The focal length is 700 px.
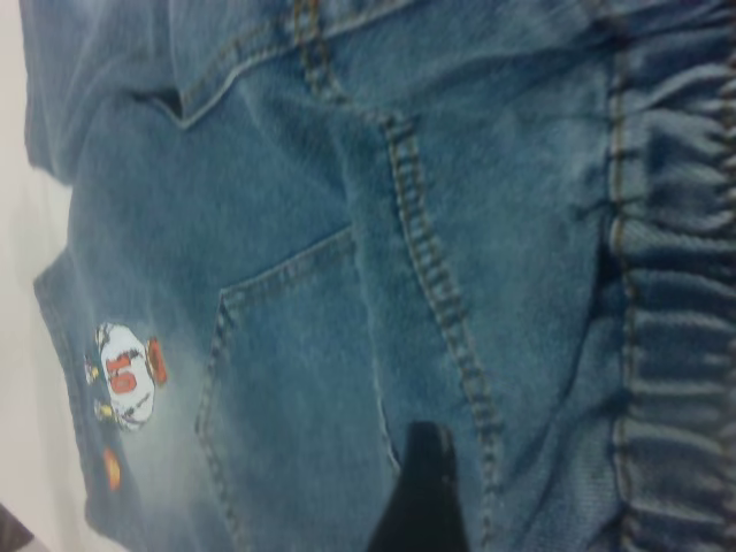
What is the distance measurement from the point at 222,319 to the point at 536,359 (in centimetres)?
15.5

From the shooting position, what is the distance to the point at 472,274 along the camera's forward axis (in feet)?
0.618

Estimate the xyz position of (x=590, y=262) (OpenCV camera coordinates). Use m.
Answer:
(0.054, -0.005, 0.167)

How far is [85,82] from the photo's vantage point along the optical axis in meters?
0.374

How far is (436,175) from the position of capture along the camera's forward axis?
190 millimetres

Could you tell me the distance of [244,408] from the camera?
290 millimetres

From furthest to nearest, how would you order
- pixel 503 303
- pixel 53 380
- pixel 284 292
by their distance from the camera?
pixel 53 380, pixel 284 292, pixel 503 303

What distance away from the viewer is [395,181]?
197mm

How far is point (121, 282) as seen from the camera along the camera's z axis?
0.356 metres

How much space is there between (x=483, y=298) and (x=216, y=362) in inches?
5.96

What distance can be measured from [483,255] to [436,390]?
0.138 ft

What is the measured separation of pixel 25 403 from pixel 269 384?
0.454 m

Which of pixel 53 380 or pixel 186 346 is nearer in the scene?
pixel 186 346

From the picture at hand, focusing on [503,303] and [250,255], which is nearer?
[503,303]

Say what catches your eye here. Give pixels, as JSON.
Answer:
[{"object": "waistband", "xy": [679, 289]}]

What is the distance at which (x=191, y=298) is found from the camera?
12.05 inches

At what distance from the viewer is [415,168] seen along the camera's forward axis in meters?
0.193

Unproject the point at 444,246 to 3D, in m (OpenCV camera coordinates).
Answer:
(0.022, -0.010, 0.192)
